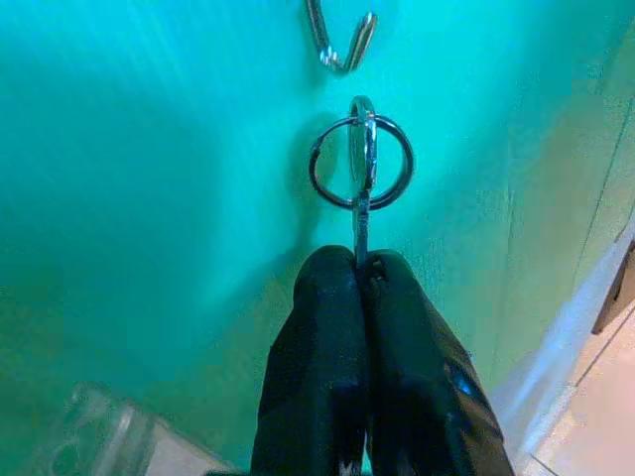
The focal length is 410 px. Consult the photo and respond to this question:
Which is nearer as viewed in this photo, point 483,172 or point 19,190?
point 19,190

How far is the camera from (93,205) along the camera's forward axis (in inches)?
2.65

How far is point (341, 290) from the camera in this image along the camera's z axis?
0.266 ft

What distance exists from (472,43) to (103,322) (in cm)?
11.3

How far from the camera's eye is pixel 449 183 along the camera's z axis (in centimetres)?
13.2

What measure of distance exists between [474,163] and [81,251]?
0.387ft

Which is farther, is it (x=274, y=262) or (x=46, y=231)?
(x=274, y=262)

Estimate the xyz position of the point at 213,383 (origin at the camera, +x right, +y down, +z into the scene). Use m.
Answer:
(-0.027, 0.037, 0.102)

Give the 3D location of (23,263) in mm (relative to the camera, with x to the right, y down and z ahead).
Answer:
(-48, 4, 65)

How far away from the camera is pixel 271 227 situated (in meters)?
0.093

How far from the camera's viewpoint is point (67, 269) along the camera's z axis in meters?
0.069

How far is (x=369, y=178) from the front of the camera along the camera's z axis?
9.2 centimetres

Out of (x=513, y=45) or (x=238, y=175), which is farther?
(x=513, y=45)

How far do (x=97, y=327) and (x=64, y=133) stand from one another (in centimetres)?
3.7

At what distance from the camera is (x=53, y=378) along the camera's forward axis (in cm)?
7.6

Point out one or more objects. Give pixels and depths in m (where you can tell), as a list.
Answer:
- hook (360,45): 0.084 m
- key (359,169)

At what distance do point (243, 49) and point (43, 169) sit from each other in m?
0.038

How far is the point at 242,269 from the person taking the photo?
9.3 cm
